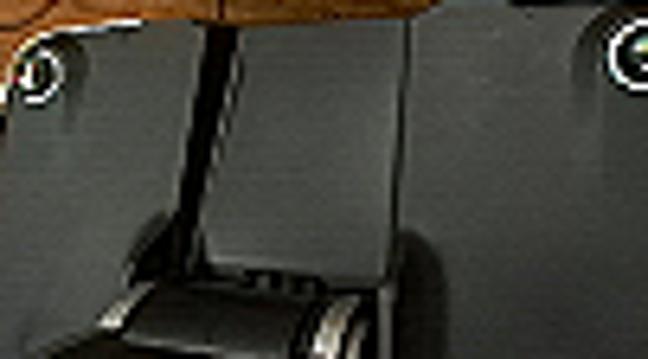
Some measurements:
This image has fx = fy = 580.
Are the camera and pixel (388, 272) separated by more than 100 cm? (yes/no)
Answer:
no
